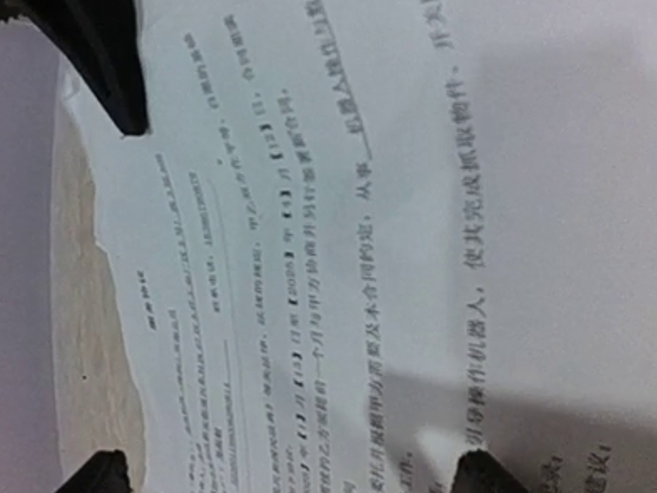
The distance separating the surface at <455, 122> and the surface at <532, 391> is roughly fifty-four millimetres.
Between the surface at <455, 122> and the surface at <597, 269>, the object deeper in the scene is the surface at <455, 122>.
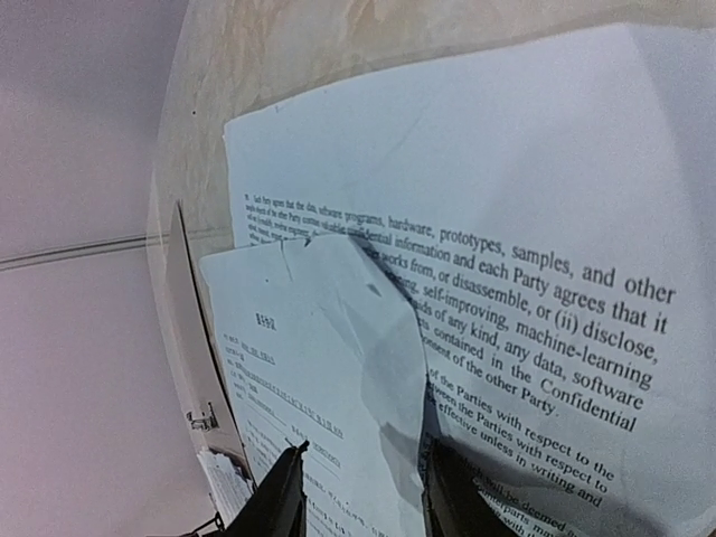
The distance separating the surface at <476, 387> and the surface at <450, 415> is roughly thirteen millimetres.
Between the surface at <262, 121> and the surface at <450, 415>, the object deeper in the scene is the surface at <262, 121>.
